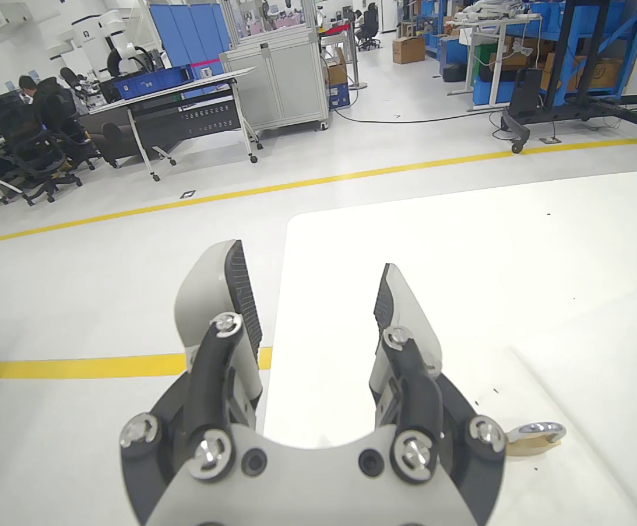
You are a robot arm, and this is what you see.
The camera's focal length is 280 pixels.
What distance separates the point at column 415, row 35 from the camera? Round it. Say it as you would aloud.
four hundred fifty-five centimetres
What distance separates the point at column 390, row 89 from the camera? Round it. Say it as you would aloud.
three hundred fifty-one centimetres
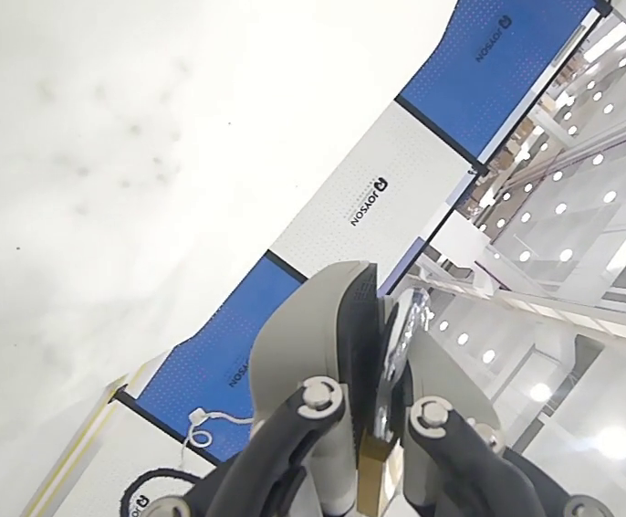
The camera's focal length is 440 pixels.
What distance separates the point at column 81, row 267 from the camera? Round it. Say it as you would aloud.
twenty-three centimetres
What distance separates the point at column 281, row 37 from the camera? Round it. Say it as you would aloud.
twenty-three centimetres
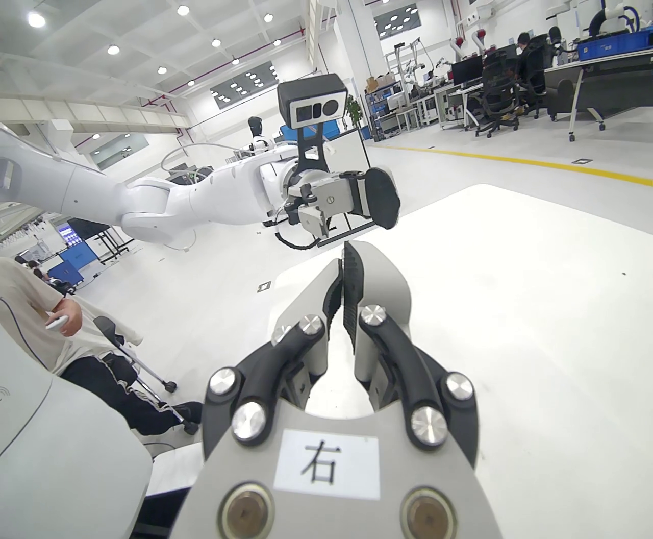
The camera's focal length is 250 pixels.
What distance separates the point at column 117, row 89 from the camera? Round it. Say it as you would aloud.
four hundred fifty-four centimetres
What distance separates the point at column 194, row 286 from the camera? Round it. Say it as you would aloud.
two hundred ninety-four centimetres
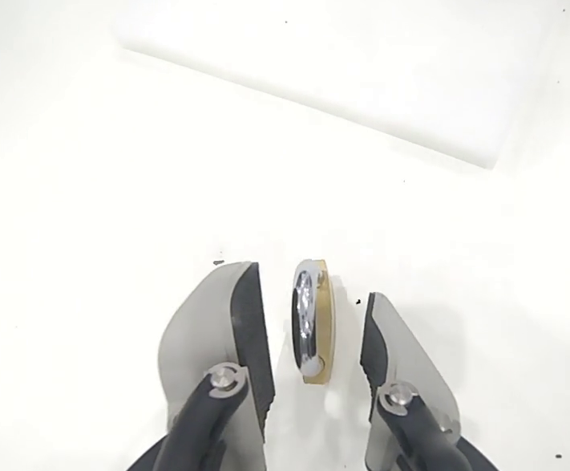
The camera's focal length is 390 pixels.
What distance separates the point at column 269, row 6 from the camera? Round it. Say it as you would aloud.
twenty-one centimetres
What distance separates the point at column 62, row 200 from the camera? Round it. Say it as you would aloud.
twenty centimetres
